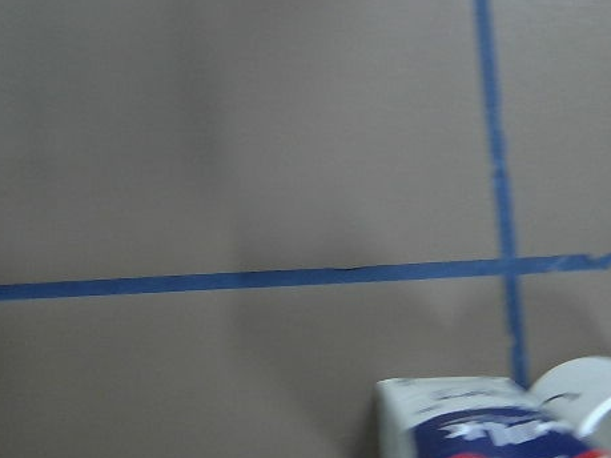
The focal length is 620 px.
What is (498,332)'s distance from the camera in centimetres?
37.3

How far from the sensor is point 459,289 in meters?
0.374

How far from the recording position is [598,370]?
13.22 inches

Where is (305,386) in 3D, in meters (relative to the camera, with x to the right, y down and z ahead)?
(0.000, 0.095, 0.375)

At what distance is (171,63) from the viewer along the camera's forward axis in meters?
0.383

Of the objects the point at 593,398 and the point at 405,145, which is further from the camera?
the point at 405,145

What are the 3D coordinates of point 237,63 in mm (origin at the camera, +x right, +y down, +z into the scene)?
(-42, -102, 381)

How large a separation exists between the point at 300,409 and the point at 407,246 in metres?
0.118

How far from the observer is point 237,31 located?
0.382m

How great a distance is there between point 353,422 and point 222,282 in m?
0.115

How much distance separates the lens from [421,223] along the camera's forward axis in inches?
14.79

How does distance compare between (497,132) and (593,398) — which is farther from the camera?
(497,132)

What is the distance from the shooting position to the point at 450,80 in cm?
37.7

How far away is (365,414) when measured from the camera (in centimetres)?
37.4

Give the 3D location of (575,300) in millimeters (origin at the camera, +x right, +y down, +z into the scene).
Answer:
(162, 43, 371)

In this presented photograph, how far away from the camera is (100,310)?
38.1cm

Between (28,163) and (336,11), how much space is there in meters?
0.213

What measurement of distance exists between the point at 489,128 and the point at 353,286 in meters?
0.126

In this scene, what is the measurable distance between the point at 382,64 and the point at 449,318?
0.160 meters

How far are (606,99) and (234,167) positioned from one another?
0.228 metres
